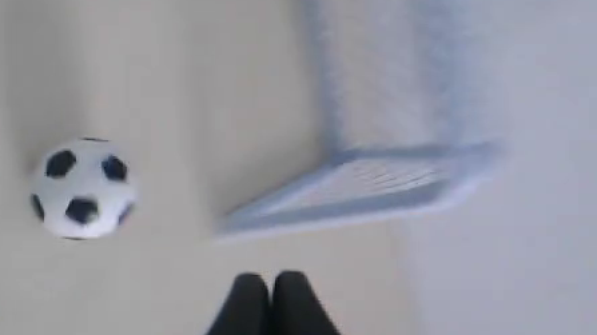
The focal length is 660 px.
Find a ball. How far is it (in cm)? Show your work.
Position in the image: (82, 190)
Edge pixels: (32, 206), (129, 174)
Span in the image = sqrt((129 - 32)**2 + (206 - 174)**2) = 102 px
Physical span ~ 3.8 cm
Depth = focal length * physical span / span in the image = 660 * 3.8 / 102 = 24.6 cm
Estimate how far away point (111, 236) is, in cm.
25.3
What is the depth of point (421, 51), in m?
0.324
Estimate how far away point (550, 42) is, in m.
0.309
